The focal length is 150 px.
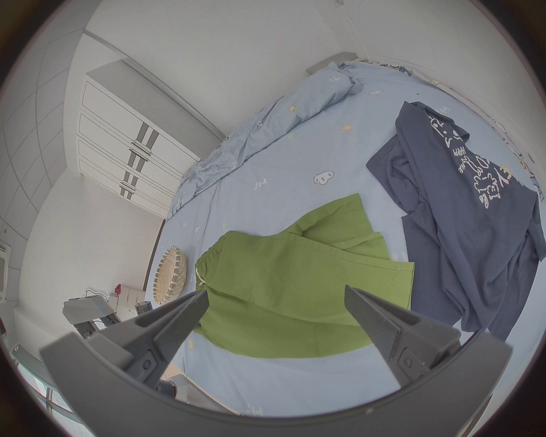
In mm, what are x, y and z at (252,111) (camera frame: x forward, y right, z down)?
(1341, -200, -1131)

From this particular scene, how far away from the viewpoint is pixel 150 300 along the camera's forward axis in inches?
29.12

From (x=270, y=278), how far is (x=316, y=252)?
101 mm

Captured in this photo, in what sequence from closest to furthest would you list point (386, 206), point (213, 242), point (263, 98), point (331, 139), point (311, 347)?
point (311, 347) < point (386, 206) < point (331, 139) < point (213, 242) < point (263, 98)

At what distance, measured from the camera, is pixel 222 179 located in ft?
2.403

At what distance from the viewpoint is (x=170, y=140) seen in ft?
3.490

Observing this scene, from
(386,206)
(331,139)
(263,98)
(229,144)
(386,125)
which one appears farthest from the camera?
(263,98)

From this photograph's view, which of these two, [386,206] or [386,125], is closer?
[386,206]

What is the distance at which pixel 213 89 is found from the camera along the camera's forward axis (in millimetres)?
1114

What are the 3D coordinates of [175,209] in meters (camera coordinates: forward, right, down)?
(1.079, -0.792, -0.078)

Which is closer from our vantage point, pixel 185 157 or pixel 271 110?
pixel 271 110

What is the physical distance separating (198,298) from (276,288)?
20.8cm

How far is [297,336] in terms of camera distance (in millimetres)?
216

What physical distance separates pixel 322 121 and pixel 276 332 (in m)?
0.627

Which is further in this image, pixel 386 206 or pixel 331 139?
pixel 331 139

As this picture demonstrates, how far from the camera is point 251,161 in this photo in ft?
2.055

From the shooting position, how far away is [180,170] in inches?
53.76

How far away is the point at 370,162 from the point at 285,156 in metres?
0.286

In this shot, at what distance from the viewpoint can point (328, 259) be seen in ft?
0.780

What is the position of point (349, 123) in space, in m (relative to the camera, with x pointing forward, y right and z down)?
(0.371, 0.237, -0.293)

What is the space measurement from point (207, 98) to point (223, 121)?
0.311 m

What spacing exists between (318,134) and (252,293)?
496mm

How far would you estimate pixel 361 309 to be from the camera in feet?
0.216
